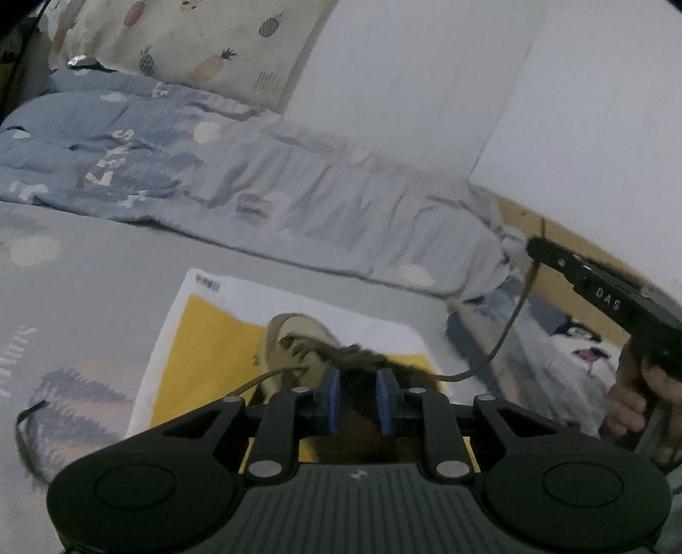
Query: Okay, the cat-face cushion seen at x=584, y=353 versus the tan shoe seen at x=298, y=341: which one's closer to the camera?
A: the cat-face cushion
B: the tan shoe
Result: B: the tan shoe
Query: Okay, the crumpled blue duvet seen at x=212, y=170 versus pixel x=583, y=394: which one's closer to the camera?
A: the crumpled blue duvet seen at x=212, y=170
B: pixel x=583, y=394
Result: B: pixel x=583, y=394
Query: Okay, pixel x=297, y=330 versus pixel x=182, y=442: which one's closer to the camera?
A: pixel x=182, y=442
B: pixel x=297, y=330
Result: A: pixel x=182, y=442
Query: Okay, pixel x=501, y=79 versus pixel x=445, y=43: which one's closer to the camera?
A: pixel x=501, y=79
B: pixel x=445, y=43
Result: B: pixel x=445, y=43
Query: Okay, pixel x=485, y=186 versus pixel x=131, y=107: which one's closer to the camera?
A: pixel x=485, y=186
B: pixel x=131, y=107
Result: B: pixel x=131, y=107
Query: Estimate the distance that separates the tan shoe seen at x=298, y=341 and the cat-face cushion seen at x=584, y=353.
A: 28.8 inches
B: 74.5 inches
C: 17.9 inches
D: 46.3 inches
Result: A: 28.8 inches
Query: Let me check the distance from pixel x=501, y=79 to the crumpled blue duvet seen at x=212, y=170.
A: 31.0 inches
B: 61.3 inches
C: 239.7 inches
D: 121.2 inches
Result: B: 61.3 inches
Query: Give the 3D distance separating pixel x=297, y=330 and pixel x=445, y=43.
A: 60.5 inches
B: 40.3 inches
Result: A: 60.5 inches
